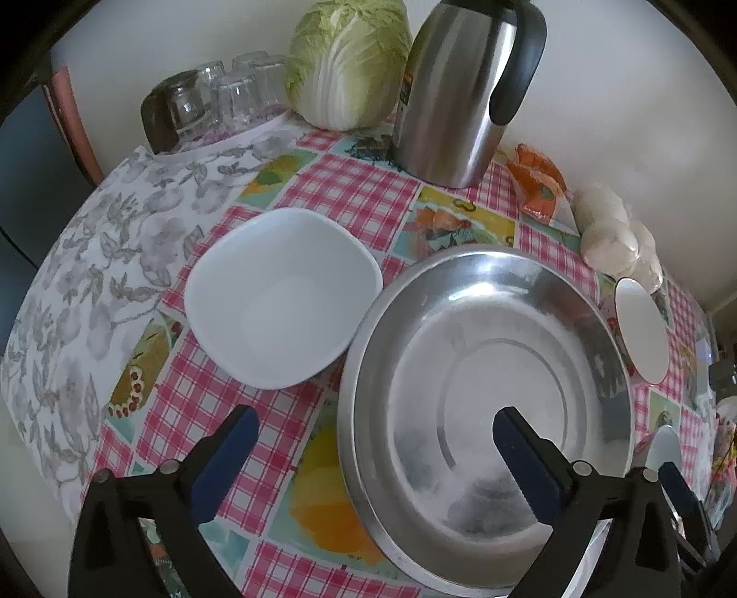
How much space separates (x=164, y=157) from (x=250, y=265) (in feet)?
1.00

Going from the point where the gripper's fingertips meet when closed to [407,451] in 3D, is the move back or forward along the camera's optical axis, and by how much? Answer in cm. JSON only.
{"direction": "forward", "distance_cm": 2.1}

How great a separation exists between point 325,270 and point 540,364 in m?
0.17

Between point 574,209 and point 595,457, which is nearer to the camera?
point 595,457

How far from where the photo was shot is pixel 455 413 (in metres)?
0.17

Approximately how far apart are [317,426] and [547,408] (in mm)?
168

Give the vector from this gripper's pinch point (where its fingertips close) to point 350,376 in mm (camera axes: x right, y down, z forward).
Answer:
(-11, -10, 3)

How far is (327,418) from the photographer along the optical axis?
7.26 inches

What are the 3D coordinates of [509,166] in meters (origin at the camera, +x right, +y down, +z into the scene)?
(0.177, -0.205, 0.296)

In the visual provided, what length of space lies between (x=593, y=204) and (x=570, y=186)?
0.16 metres

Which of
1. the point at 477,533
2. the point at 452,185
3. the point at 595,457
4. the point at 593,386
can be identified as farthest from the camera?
the point at 452,185

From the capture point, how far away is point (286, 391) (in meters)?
0.19

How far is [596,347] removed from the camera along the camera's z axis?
0.18 meters

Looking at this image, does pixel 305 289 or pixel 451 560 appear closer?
pixel 451 560

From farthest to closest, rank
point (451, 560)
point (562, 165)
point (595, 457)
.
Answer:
point (562, 165), point (595, 457), point (451, 560)

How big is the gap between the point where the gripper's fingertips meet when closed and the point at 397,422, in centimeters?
3.8

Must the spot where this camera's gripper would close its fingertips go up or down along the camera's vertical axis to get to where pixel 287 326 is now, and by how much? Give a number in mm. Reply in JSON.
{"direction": "up", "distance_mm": 32}

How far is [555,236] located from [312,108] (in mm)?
336

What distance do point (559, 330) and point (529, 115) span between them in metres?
0.36

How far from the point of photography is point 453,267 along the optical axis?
176 mm

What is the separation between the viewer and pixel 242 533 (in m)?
0.14

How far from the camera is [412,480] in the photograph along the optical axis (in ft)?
0.47

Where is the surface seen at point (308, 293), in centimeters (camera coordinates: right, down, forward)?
(-4.9, -2.3, 21.1)

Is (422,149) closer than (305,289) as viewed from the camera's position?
No

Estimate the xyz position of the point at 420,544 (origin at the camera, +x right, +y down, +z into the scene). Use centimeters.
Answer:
(2.5, 11.6, 11.4)

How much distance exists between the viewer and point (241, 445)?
0.09m

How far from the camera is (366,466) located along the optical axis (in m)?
0.13
